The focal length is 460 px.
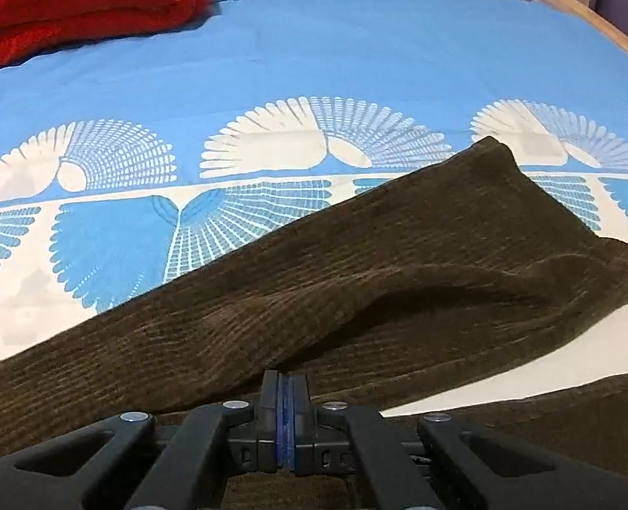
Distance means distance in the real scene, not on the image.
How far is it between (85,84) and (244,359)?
21.31 inches

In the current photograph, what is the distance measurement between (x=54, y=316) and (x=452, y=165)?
397 mm

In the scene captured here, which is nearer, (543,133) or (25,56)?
(543,133)

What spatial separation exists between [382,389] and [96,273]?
10.07 inches

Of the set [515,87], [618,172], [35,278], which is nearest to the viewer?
[35,278]

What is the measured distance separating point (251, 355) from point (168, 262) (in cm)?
13.0

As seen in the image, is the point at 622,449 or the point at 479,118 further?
the point at 479,118

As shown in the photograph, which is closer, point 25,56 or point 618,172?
point 618,172

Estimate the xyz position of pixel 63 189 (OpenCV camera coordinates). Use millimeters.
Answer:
(-268, -73, 446)

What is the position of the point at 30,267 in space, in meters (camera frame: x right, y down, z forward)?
(-0.263, 0.009, 0.375)

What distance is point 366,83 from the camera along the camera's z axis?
0.59m

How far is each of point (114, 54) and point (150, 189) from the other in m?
0.39

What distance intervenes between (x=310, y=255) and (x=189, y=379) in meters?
0.14

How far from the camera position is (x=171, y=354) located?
0.30 meters

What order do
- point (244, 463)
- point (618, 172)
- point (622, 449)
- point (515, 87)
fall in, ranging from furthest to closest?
point (515, 87) > point (618, 172) > point (622, 449) > point (244, 463)

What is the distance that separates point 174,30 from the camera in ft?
2.39

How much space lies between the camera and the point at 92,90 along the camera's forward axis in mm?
595

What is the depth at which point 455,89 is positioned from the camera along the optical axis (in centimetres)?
59.1

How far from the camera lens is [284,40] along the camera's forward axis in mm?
682

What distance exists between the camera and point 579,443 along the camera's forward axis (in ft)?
0.89

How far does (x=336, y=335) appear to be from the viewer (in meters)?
0.32

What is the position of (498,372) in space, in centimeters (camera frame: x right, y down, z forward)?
(13.6, 8.5, 31.4)

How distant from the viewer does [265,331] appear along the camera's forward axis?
311mm
